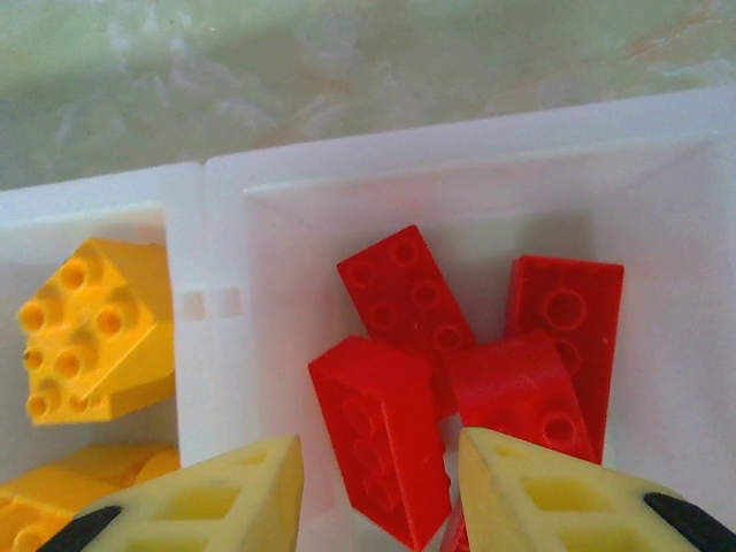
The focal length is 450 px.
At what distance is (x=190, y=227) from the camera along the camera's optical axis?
107 mm

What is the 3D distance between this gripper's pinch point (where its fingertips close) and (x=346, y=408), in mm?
41

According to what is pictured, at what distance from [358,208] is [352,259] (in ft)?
0.11

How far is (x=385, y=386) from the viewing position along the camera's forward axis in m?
0.12

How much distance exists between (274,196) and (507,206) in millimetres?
85

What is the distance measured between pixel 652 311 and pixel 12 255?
0.20 m

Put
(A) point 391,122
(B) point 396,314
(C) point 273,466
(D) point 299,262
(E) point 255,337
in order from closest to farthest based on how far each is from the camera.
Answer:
(C) point 273,466 < (E) point 255,337 < (D) point 299,262 < (B) point 396,314 < (A) point 391,122

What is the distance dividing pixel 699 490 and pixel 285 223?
12.2 cm

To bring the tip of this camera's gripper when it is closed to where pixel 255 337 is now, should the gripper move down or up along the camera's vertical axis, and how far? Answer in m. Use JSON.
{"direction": "up", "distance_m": 0.022}

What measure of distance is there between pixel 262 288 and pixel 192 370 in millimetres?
26

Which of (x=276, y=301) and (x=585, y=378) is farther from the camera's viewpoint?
(x=585, y=378)

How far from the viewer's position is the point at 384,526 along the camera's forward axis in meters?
0.15

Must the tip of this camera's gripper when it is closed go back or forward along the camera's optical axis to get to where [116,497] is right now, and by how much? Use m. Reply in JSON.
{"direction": "back", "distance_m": 0.026}

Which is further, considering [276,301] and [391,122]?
[391,122]

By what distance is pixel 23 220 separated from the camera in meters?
0.12

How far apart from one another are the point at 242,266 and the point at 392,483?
8.2 centimetres

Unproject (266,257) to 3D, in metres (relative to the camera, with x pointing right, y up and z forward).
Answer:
(-0.026, 0.005, 0.109)

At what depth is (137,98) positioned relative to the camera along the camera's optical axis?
0.657ft

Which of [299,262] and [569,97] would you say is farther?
[569,97]

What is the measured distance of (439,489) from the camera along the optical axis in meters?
0.14

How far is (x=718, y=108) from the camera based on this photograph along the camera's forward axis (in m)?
0.09

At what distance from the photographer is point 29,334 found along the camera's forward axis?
117 mm

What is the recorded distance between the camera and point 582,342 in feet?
0.46

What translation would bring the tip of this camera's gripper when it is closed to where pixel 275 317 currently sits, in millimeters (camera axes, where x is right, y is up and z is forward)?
(-26, 26, 20)

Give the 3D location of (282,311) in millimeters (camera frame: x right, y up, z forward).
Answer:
(-23, -9, 117)

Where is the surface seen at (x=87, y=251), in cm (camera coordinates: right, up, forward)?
(-7.5, 0.7, 11.8)

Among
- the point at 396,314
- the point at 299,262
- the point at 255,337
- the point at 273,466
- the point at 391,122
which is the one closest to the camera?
the point at 273,466
